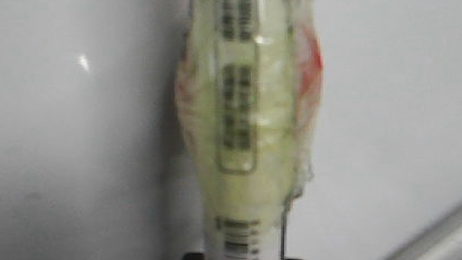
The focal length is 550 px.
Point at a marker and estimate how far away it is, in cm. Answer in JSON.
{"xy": [248, 84], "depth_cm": 7.9}
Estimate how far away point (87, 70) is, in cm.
10.7
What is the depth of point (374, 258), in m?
0.152
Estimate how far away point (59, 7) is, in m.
0.102
